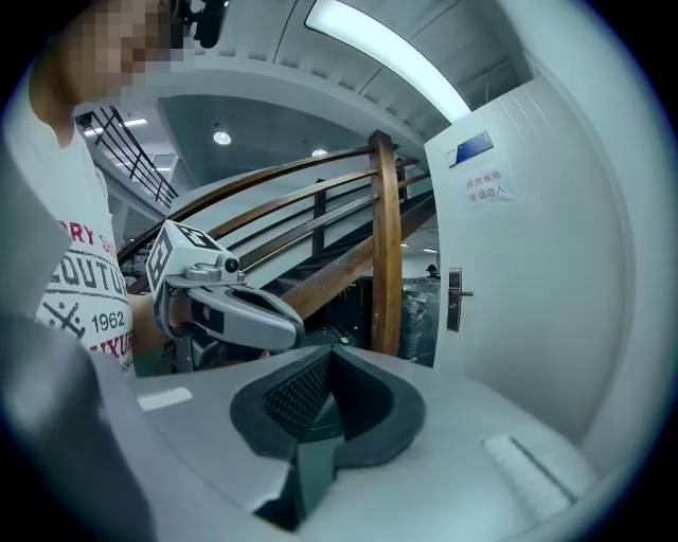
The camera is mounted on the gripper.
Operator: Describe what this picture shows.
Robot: A fisheye view over a grey gripper with dark jaws shows a person in a white printed T-shirt holding a similar device, with a staircase and a white door with signs on it behind.
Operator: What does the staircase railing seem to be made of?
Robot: Brown wood
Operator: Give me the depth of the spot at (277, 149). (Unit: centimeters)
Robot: I'd say 196.1 cm.
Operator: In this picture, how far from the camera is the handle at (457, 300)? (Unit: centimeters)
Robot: Its depth is about 74.5 cm.
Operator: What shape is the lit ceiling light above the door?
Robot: A long rectangular strip
